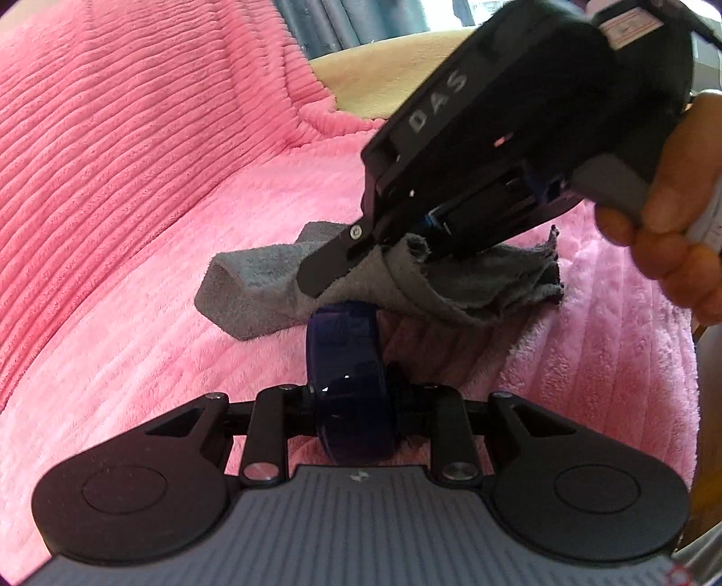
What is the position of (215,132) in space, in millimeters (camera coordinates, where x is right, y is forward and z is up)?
(-215, 414, 238)

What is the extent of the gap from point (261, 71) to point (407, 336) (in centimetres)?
48.5

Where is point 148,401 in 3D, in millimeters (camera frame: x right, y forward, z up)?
(-134, 172, -67)

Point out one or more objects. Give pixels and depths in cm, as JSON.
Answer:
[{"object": "pink ribbed blanket", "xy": [136, 180], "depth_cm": 32.3}, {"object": "tan cushion", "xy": [375, 81], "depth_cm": 43.7}, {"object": "grey cloth", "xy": [253, 293], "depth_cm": 16.3}, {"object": "dark blue glossy container", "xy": [348, 383], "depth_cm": 9.9}]

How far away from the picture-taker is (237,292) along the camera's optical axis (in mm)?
170

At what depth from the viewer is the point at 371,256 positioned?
12.2 centimetres

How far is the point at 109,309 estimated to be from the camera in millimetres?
271

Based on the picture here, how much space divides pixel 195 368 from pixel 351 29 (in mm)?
581

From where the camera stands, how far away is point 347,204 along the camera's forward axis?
0.294m

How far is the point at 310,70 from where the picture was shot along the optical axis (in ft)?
1.496

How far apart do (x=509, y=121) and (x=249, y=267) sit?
0.449ft

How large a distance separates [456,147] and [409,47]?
1.422 ft

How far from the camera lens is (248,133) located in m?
0.463

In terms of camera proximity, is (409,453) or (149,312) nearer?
(409,453)

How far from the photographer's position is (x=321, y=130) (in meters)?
0.478

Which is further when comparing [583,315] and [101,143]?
[101,143]

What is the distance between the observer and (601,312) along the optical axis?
0.411 ft

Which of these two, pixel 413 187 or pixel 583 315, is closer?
pixel 413 187
